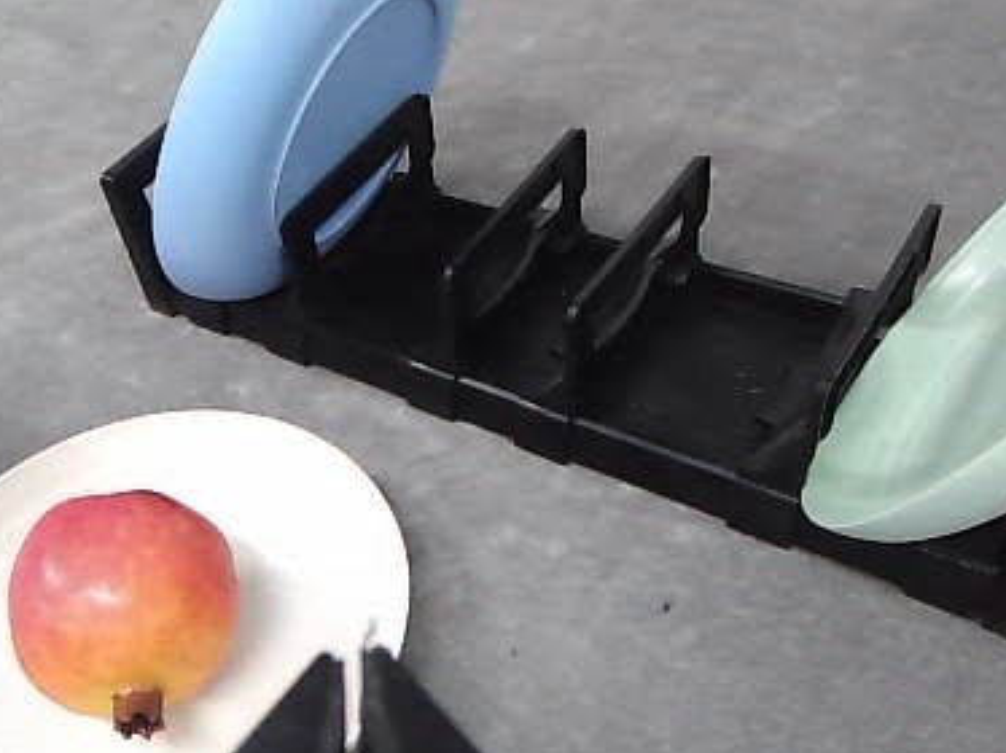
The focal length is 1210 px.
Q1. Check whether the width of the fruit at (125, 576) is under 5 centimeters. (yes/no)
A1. No.

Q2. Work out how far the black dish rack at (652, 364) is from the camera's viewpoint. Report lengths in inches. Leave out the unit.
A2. 19.6

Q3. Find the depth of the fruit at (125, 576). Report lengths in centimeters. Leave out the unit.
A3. 39.0

